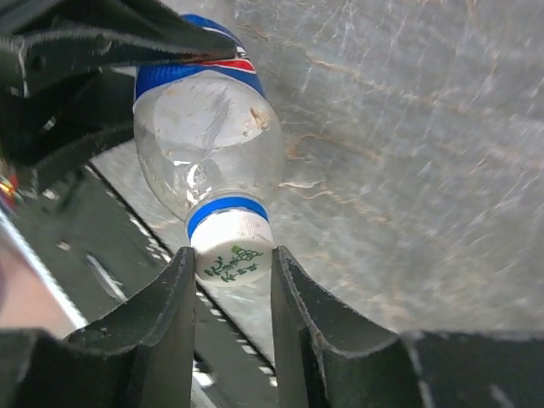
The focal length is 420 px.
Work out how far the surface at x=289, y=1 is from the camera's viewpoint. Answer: Approximately 13.1 inches.
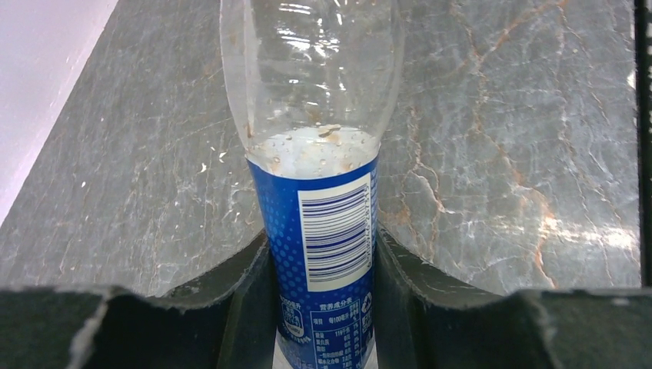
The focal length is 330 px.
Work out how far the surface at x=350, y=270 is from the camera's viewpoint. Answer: Approximately 3.9 inches.
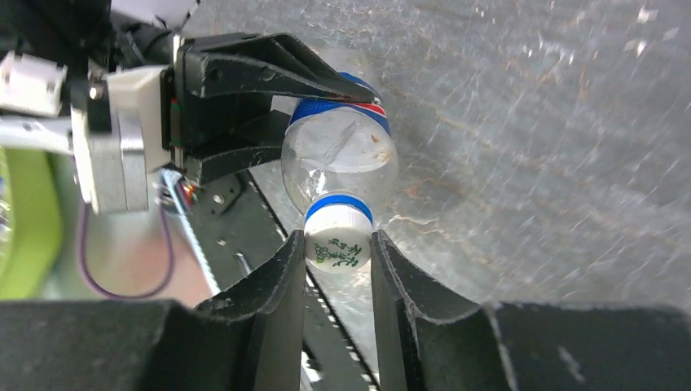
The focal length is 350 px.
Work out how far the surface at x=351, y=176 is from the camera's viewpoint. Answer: Approximately 7.2 inches.
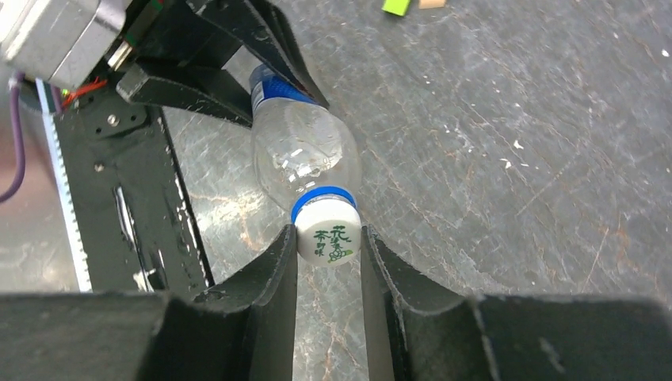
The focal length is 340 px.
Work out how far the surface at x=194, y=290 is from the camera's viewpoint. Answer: Approximately 13.6 inches.
